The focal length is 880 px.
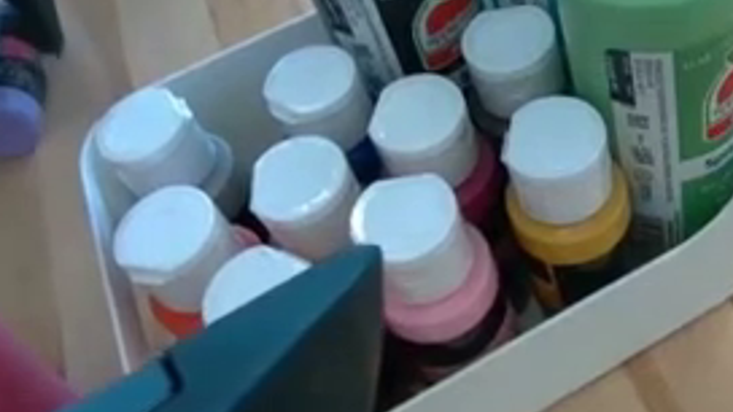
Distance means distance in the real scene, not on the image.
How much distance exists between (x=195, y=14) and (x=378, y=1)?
0.235m

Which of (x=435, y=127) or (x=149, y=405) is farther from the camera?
(x=435, y=127)

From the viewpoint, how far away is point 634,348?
0.278 metres

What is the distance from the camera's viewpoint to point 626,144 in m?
0.226

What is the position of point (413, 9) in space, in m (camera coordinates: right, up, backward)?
(0.014, 0.056, -0.249)

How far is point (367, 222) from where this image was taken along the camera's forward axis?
0.720 ft

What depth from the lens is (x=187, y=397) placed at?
72 mm

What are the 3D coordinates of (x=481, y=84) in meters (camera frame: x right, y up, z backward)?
(0.032, 0.034, -0.245)

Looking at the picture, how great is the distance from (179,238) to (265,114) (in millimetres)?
97

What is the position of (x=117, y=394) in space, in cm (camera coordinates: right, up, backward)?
(-1.8, -1.4, -7.4)

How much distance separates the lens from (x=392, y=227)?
0.216 meters

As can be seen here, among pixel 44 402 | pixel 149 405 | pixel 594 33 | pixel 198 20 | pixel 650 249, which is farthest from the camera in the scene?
pixel 198 20

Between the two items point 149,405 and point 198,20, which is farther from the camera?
point 198,20

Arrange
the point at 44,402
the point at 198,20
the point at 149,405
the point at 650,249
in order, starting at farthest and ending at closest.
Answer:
1. the point at 198,20
2. the point at 44,402
3. the point at 650,249
4. the point at 149,405

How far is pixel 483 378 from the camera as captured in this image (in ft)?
0.806

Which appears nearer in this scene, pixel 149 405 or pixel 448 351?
pixel 149 405

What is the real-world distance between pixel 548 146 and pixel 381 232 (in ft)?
0.151

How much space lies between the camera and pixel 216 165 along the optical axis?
0.273 m

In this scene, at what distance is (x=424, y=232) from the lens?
0.212 meters

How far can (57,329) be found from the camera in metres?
0.368

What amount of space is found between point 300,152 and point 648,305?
4.37 inches

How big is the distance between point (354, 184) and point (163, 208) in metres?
0.050

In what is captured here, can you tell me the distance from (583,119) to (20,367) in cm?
20.0
